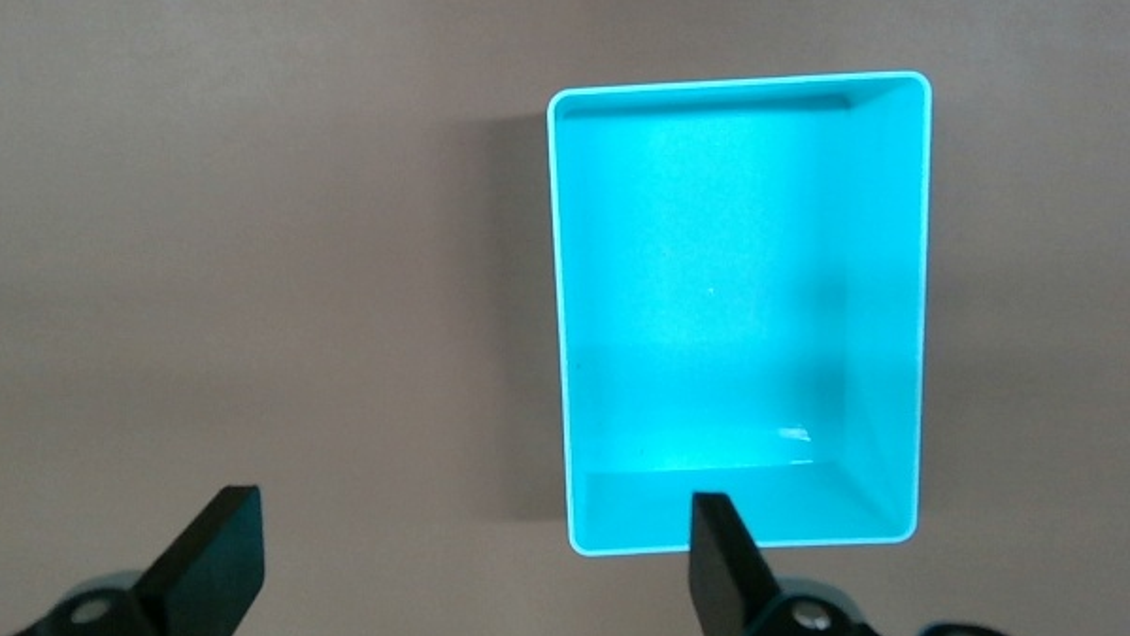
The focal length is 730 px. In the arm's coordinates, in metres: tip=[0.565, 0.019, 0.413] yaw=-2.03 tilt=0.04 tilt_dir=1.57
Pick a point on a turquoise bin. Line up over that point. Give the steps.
Turquoise bin: at (742, 219)
Going straight down, the gripper lands at: (530, 246)
Gap right in the image: about 0.166 m
Gap up in the image: about 0.018 m
Image right, in the arm's axes = (cos(yaw), sin(yaw)) = (cos(-2.03), sin(-2.03)) = (-0.443, -0.896)
Image up, in the arm's axes = (-sin(yaw), cos(yaw)) = (0.896, -0.443)
Move = gap right * image right + gap up * image up = 0.166 * (-0.443, -0.896) + 0.018 * (0.896, -0.443) = (-0.057, -0.157) m
Target = tip + move = (0.565, 0.019) + (-0.057, -0.157) = (0.508, -0.138) m
Length of the move = sqrt((-0.057)^2 + (-0.157)^2) = 0.167 m
Lined up already (within 0.02 m)? 0.167 >= 0.02, so no
